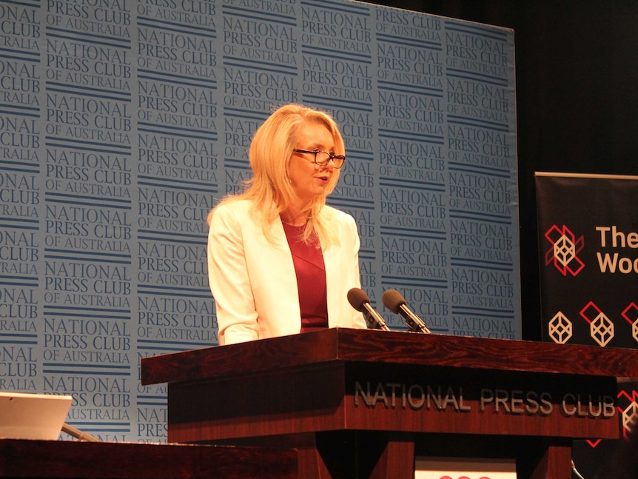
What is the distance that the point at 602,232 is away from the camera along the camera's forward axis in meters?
10.1

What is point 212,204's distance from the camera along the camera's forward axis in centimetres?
881

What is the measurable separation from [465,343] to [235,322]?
5.25 ft

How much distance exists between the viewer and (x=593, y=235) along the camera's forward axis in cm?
1011

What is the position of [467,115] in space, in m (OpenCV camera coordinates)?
(0.82, -0.68, 10.48)

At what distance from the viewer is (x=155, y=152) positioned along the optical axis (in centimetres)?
853

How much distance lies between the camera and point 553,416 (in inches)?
157

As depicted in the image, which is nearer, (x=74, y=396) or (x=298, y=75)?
(x=74, y=396)

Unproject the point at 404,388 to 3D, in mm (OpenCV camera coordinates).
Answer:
(165, 287, 3656)

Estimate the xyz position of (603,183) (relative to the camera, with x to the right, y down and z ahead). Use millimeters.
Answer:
(1537, -300, 10234)

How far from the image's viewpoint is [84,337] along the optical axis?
795 cm

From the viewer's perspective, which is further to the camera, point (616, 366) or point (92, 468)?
point (616, 366)

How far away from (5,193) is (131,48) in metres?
1.09

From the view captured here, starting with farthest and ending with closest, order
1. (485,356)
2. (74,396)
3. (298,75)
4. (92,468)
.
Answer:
(298,75)
(74,396)
(485,356)
(92,468)

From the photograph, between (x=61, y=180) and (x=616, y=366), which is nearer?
(x=616, y=366)

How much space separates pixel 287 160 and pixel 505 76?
17.3 ft

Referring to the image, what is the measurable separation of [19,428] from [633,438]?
657 centimetres

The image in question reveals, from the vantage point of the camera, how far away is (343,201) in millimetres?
9594

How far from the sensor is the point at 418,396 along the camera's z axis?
3689 mm

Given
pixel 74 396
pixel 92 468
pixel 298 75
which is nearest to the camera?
pixel 92 468

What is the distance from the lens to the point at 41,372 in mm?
7738

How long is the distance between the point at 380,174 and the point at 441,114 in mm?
705

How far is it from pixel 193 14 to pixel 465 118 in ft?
6.99
